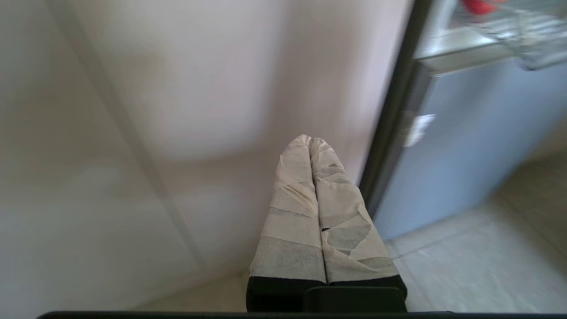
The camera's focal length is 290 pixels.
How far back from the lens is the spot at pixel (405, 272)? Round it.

About 108 centimeters.

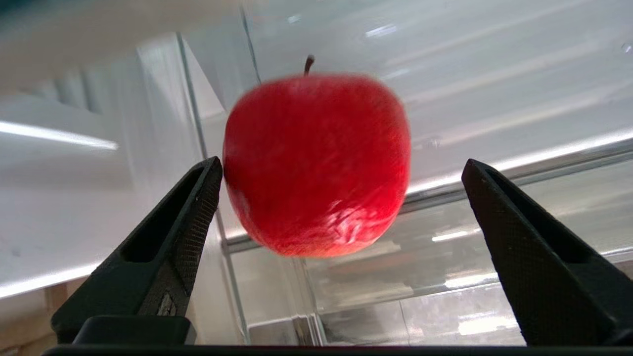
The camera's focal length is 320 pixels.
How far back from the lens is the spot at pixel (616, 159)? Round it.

About 20 centimeters.

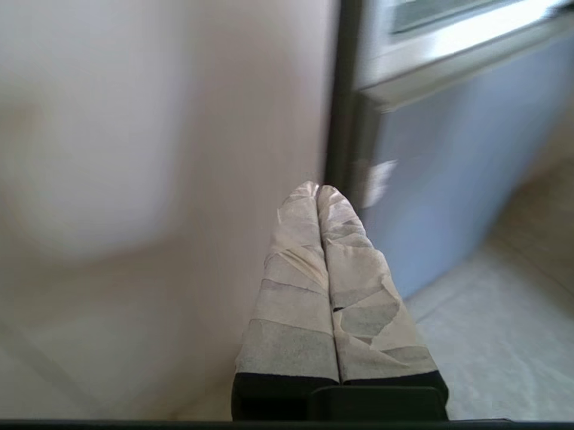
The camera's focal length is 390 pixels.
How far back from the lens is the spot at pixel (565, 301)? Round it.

About 124 centimeters.

